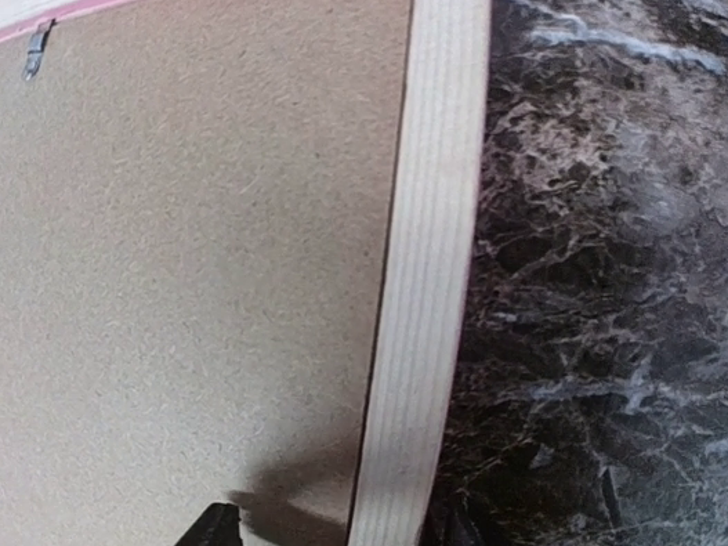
- The point at [677, 268] or the point at [75, 273], which one's closer?
- Going with the point at [677, 268].
- Next, the distance between the point at [637, 436] and the point at [677, 268]. Report lengths in meters.
- Roughly 0.037 meters.
- Say the depth of the point at [456, 358]. Report lengths in meters.
- It's 0.099 meters away.
- Depth to the point at [362, 206], please. Report lengths in meters.
- About 0.095 meters from the camera.
